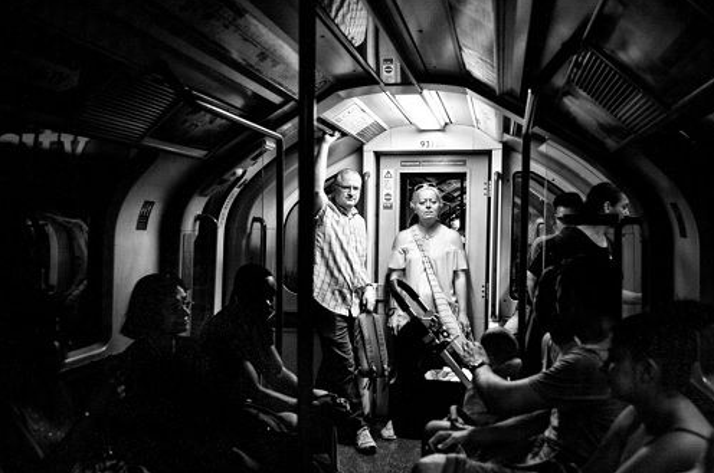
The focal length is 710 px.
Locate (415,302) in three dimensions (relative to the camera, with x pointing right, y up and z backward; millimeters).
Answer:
(474, -541, -5789)

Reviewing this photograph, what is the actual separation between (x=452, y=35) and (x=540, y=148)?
258 cm

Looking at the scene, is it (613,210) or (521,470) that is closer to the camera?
(521,470)

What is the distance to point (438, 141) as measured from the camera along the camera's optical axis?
21.9 feet

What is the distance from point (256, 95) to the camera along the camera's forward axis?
447cm

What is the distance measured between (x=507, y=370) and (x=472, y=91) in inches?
85.3

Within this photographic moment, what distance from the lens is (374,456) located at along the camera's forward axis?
17.5ft

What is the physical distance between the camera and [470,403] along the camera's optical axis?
10.7 ft

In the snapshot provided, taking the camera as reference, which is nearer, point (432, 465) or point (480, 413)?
point (432, 465)

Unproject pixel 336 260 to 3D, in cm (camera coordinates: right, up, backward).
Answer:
(-17, -20, -578)

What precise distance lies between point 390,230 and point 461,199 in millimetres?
723

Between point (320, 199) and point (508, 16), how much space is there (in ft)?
9.19

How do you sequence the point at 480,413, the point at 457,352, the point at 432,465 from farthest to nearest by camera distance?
the point at 457,352 → the point at 480,413 → the point at 432,465

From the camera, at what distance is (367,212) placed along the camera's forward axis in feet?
21.8

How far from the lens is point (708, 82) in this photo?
8.92ft

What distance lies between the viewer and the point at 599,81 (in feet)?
11.8

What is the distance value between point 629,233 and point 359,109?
8.94ft

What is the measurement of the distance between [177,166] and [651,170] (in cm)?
272

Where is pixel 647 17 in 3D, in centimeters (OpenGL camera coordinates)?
(106, 80, -267)

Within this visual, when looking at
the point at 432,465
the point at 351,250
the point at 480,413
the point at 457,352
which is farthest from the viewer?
the point at 351,250

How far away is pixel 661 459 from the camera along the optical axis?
6.04 ft

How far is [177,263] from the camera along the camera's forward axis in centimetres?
380

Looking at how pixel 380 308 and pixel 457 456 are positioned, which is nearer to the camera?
pixel 457 456
